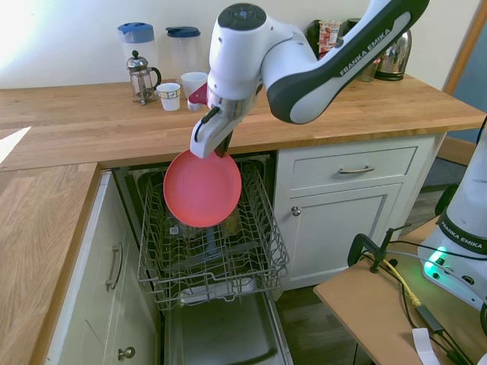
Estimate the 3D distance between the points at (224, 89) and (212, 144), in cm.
12.2
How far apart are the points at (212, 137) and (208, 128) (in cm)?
3.1
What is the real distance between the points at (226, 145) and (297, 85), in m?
0.302
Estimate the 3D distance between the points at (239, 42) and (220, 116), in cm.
15.7
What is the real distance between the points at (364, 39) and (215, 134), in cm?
30.4
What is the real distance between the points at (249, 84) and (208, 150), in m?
0.156
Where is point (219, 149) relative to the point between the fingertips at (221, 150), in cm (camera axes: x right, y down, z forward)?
-0.2, -0.2, -1.9
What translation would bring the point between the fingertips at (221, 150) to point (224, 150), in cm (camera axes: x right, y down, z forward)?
1.0, 0.0, -1.7
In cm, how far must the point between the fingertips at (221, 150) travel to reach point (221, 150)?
2.1
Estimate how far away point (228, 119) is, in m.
0.605
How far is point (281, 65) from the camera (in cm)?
46.2
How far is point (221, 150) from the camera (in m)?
0.719
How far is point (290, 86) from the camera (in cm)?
44.1
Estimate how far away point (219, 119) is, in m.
0.565
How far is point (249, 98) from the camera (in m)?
0.553
